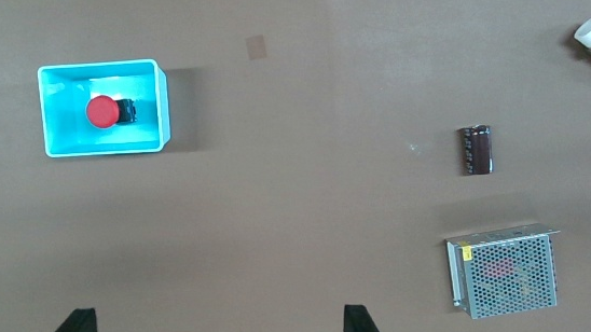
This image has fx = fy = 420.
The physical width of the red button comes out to 38 mm.
